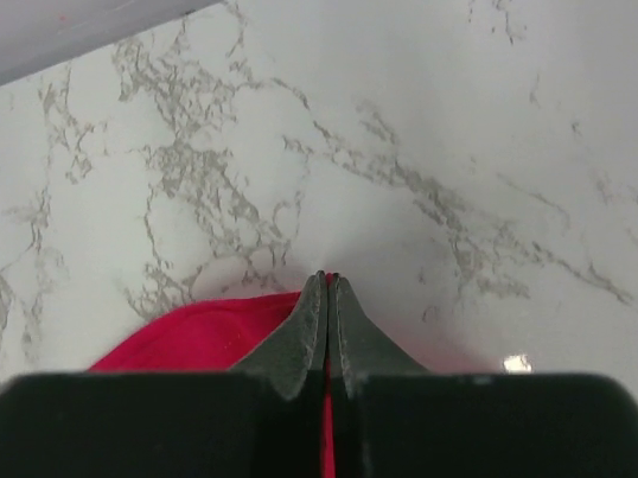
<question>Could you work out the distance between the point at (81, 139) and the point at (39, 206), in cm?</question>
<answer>3.2 cm</answer>
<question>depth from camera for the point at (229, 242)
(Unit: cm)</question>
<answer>16.5 cm</answer>
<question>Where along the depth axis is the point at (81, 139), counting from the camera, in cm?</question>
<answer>18.2 cm</answer>
